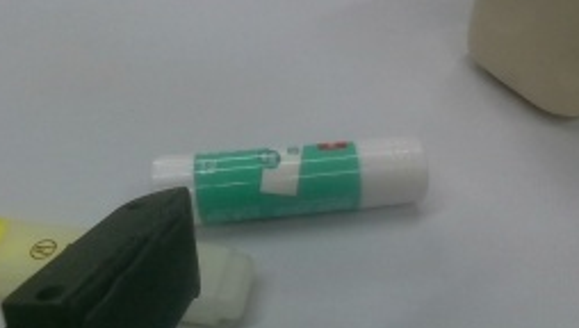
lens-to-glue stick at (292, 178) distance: 174 millimetres
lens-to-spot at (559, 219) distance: 184 millimetres
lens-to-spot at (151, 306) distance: 77 millimetres
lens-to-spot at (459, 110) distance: 234 millimetres
